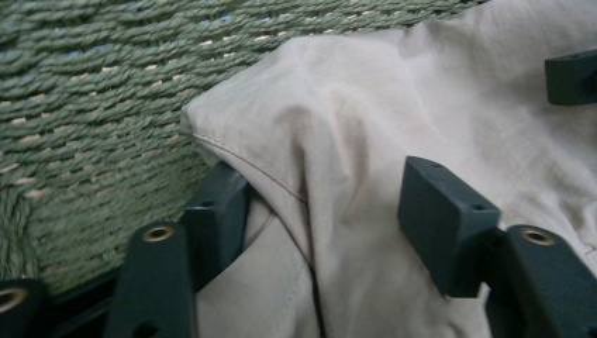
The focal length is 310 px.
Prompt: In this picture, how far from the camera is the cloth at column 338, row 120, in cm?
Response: 12.8 cm

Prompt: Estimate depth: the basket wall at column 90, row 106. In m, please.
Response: 0.125 m

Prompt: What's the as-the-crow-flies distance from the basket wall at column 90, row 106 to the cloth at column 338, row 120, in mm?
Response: 103 mm

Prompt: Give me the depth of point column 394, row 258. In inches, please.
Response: 3.5 in

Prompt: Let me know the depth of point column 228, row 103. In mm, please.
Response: 106 mm

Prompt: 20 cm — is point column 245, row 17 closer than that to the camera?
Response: yes

